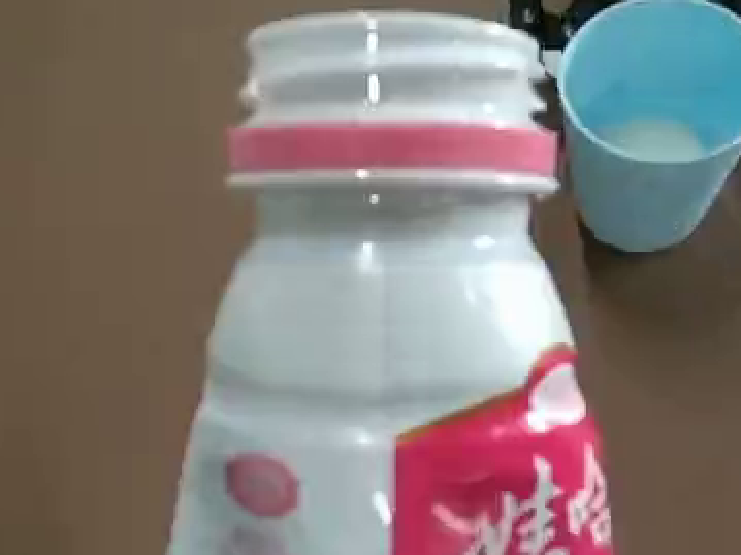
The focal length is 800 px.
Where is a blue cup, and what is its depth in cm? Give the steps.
Location: (665, 79)
Edge pixels: (585, 221), (710, 3)
Apparent size = √((710 - 585)² + (221 - 3)²) = 251 px
Real size ≈ 9.3 cm
Distance from the camera = focal length · real size / apparent size = 800 · 9.3 / 251 = 29.6 cm
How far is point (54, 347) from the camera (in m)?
0.372
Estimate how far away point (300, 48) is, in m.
0.090
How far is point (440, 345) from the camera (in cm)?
8.6
